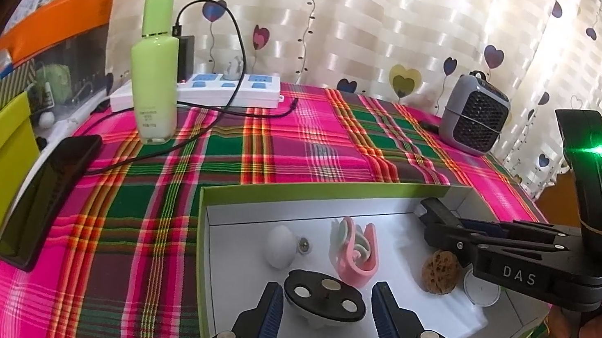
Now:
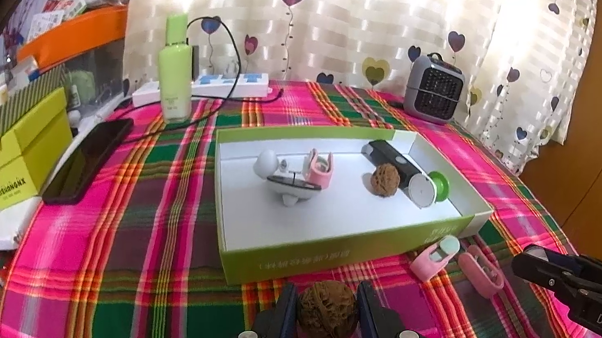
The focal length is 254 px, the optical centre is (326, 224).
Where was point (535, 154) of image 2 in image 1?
[553, 181]
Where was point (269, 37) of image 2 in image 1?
[284, 30]
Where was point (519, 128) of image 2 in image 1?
[542, 155]
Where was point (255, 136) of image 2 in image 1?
[261, 195]
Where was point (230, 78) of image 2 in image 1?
[231, 80]
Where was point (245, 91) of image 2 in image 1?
[249, 100]
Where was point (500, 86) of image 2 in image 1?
[532, 111]
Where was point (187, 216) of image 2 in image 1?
[164, 334]
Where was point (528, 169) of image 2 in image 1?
[544, 195]
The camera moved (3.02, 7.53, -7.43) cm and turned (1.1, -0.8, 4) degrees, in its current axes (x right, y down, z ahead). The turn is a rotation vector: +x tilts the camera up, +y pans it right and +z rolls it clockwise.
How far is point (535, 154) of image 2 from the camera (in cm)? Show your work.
In image 1: (553, 181)
Lens distortion: too large to triangulate
Estimated depth ≈ 75.5 cm
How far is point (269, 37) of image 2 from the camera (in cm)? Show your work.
In image 1: (284, 30)
Lens distortion: too large to triangulate
Estimated depth ≈ 41.9 cm
